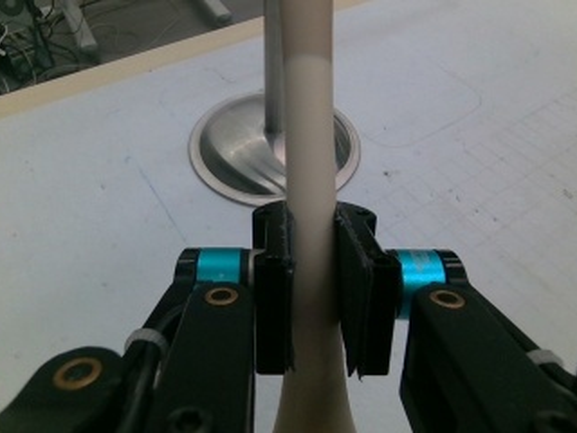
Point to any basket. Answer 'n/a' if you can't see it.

n/a

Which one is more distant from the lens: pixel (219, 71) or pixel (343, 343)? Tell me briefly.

Pixel (219, 71) is deeper.

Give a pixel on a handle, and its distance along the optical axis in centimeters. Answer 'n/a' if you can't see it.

(314, 172), 10.0cm

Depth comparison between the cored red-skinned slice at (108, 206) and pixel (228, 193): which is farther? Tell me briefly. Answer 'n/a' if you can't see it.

n/a

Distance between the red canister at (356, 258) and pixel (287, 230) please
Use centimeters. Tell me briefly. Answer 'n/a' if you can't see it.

n/a

